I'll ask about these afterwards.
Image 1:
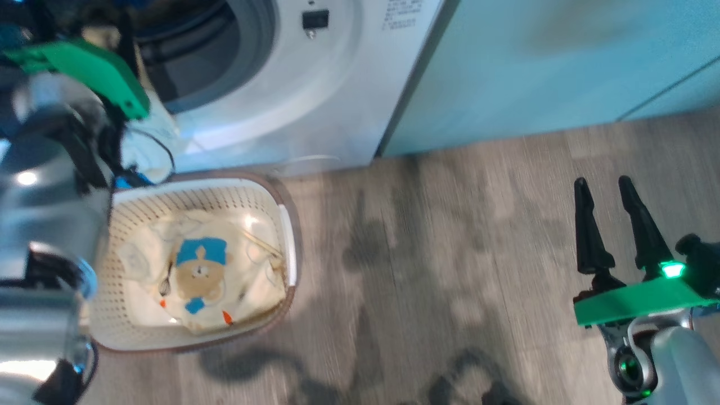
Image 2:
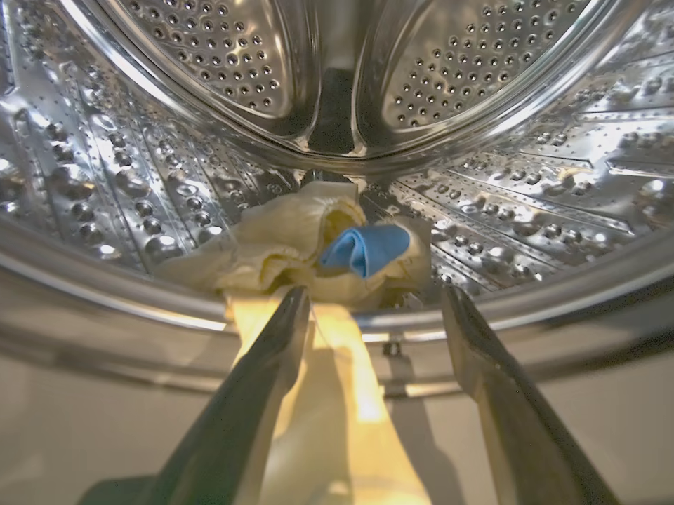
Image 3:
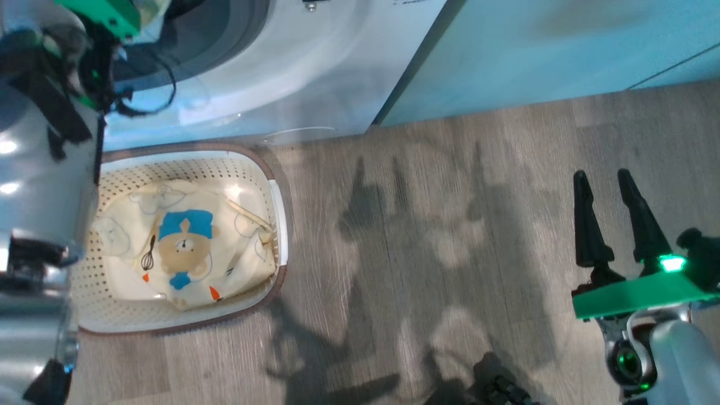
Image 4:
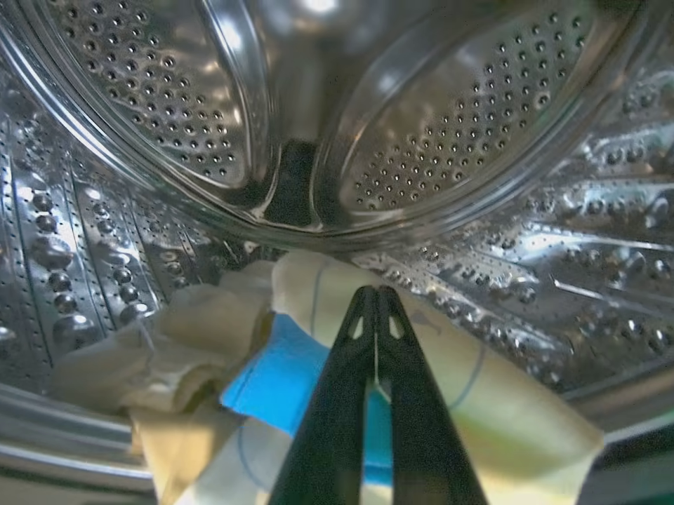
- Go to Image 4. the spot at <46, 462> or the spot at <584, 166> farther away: the spot at <584, 166>
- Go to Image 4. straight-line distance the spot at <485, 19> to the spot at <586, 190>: 15.1 cm
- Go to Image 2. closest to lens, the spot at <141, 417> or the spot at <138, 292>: the spot at <141, 417>
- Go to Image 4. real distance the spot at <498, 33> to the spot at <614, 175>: 13.9 cm
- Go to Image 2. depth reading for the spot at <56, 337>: 14.7 cm
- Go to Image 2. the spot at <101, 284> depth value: 16.5 cm
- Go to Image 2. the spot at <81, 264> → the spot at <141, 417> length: 7.1 cm
